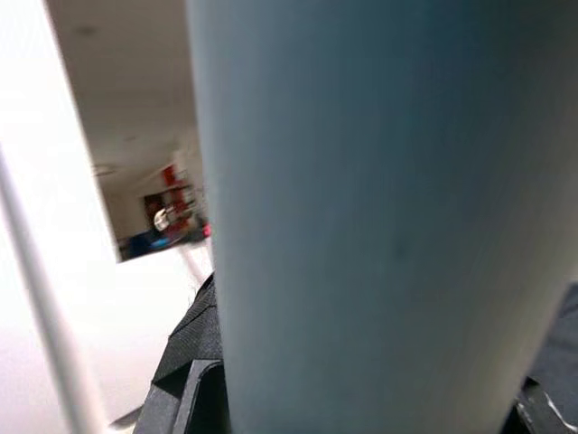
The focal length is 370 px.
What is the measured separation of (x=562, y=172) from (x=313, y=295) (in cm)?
3.6

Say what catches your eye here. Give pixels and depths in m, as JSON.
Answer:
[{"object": "pale leg", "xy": [360, 217], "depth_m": 0.048}]

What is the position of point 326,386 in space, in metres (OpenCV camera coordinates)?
(0.006, 0.028, 0.059)

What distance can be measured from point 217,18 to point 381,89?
0.023 meters

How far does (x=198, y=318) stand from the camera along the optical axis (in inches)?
2.98

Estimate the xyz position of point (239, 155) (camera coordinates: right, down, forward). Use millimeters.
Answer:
(-7, -8, 50)

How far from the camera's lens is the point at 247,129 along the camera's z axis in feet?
0.159

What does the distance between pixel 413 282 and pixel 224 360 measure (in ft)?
0.120

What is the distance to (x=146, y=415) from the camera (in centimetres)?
6.0

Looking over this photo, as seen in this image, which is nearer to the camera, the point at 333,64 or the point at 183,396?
the point at 333,64

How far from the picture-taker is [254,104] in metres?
0.047

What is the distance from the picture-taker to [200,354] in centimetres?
6.7

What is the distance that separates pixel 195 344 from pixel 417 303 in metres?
0.041

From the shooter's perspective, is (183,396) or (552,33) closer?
(552,33)

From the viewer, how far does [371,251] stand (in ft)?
0.161

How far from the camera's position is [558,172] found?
0.150 feet

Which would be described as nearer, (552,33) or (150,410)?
(552,33)

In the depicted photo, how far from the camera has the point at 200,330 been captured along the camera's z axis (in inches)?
2.83
